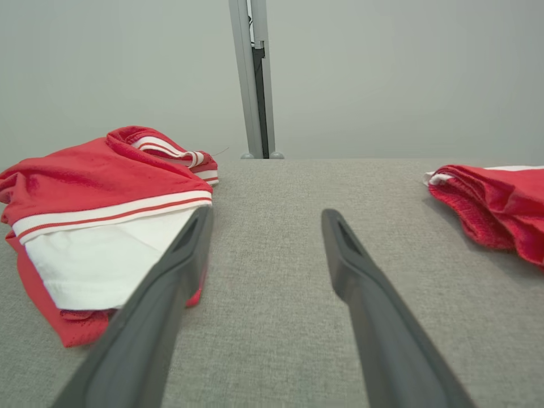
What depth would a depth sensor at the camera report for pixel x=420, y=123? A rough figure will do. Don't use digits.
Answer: sixty-two centimetres
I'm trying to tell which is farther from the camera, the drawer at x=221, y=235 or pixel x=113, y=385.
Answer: not in view
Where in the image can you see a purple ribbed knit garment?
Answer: purple ribbed knit garment not visible
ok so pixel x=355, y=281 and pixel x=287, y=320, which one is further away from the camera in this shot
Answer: pixel x=287, y=320
